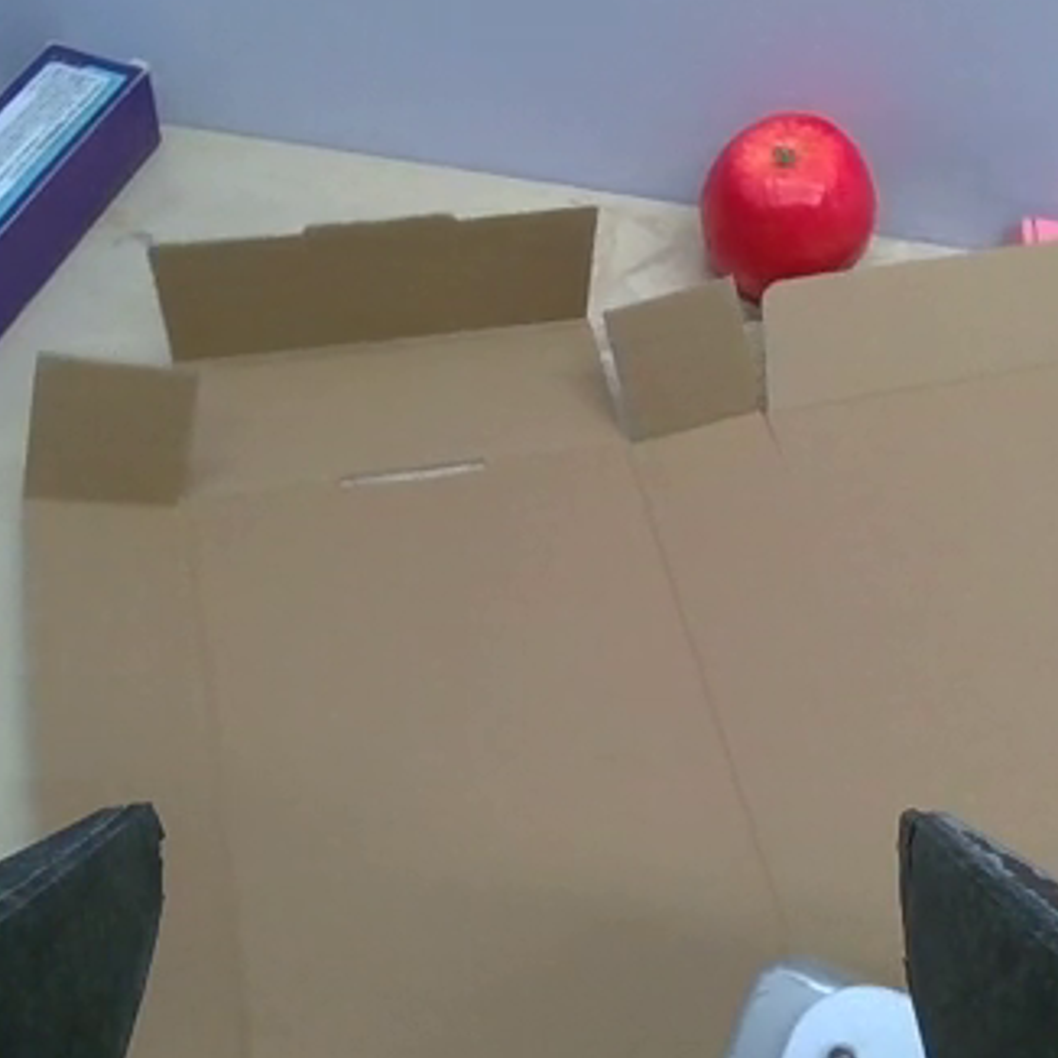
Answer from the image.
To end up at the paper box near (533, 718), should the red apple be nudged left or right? Left
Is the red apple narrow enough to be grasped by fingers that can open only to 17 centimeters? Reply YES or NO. YES
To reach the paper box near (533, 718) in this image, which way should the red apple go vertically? Down
